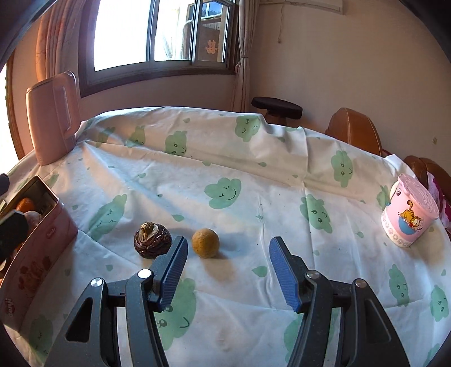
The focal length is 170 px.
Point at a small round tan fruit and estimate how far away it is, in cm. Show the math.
Position in the image: (204, 241)
Edge pixels: (205, 228), (205, 258)
Span in the image = 258 - 228 = 30 px
Real span ≈ 2.7 cm
Distance = focal length * real span / span in the image = 170 * 2.7 / 30 = 15.3 cm
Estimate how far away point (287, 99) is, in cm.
194.4
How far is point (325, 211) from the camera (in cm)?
20.7
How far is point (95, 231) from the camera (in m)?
0.151
